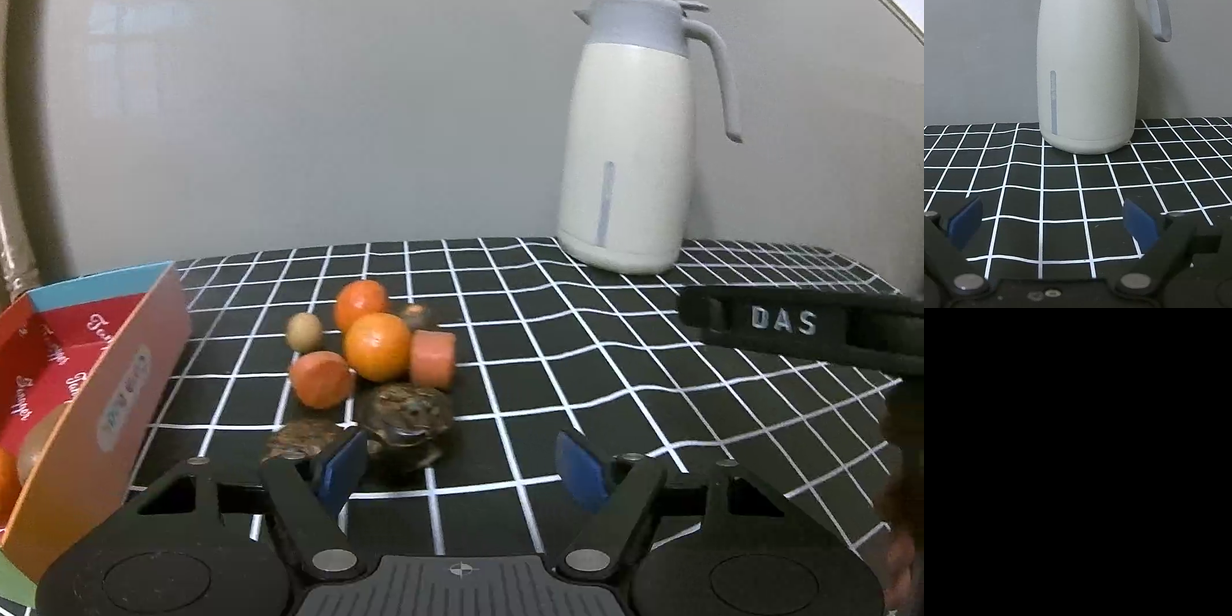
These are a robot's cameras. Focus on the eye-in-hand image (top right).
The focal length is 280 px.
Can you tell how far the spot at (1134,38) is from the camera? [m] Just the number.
0.30

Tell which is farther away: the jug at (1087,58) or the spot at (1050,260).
jug at (1087,58)

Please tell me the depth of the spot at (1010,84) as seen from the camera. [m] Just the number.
0.43

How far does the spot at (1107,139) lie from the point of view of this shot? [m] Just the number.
0.33

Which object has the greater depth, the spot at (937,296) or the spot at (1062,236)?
spot at (1062,236)

